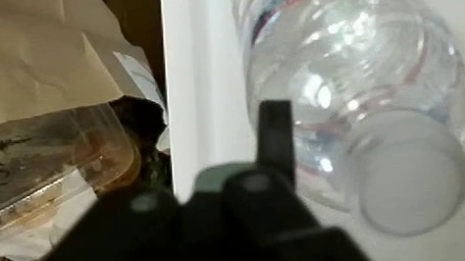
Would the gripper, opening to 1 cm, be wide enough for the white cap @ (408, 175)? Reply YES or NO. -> NO
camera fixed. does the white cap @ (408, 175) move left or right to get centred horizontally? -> left
